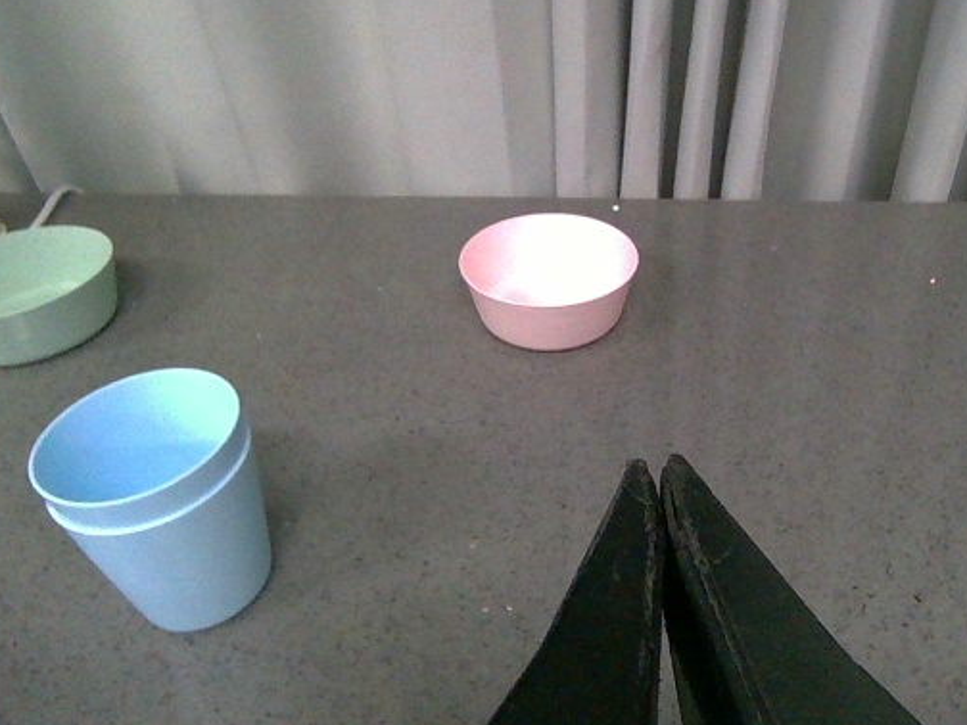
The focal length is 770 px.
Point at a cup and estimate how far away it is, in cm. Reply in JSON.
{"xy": [142, 468], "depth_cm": 33.0}
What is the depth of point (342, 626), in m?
0.331
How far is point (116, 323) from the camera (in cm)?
52.2
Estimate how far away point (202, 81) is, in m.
0.638
